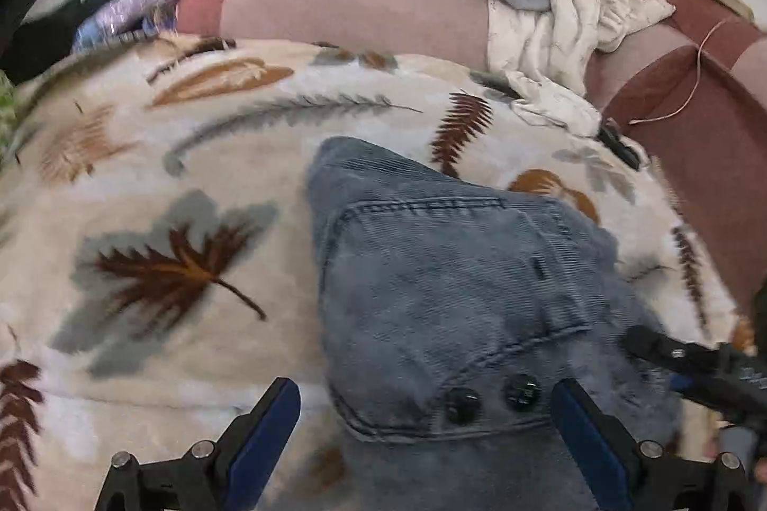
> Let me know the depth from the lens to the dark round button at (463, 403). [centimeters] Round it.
11 centimeters
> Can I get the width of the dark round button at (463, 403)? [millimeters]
13 millimeters
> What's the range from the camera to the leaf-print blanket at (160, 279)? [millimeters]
144 millimeters
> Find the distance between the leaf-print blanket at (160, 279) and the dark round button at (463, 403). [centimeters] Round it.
18 centimeters
